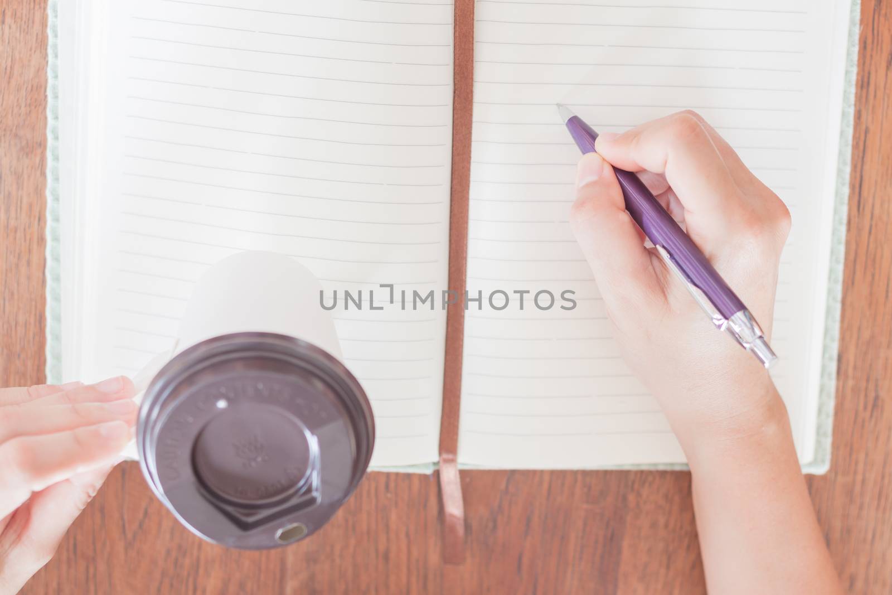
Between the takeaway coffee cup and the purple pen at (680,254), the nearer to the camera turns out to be the takeaway coffee cup.
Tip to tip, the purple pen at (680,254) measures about 136 mm.
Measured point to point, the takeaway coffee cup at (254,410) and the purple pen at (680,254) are 179 mm apart.
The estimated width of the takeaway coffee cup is 79 mm.
